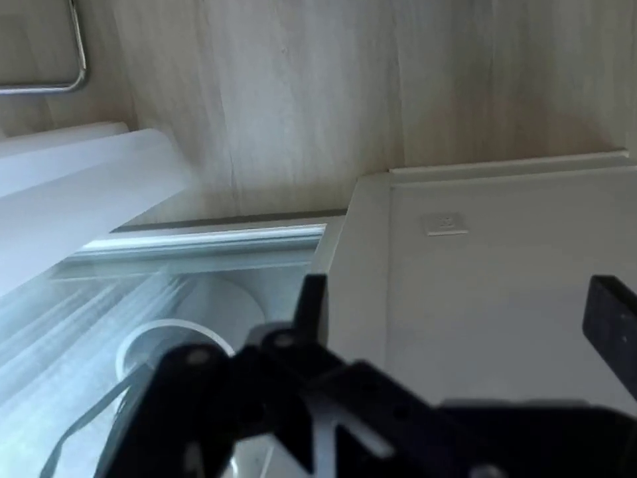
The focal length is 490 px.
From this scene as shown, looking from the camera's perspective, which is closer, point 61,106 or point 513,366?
point 513,366

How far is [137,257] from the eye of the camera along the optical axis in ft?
4.572

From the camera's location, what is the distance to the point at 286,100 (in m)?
1.226

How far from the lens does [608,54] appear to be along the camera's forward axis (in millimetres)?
1081

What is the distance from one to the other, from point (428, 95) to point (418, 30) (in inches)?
5.87

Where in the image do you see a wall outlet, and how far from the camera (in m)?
(444, 224), 0.824 m

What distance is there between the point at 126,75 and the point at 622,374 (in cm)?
134.3

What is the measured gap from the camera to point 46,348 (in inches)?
46.28

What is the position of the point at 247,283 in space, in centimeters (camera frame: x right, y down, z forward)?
(-19.6, 12.6, 139.1)

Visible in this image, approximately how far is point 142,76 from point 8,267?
69.4 centimetres

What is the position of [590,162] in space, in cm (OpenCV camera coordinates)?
(65.1, -18.2, 111.2)

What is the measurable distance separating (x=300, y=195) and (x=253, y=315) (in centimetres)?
37.1

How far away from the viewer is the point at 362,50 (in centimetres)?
116.0

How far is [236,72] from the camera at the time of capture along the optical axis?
122.3cm

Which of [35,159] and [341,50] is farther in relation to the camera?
[341,50]

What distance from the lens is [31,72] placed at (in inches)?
51.08

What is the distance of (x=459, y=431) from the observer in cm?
7.6

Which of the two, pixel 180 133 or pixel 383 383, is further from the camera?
pixel 180 133
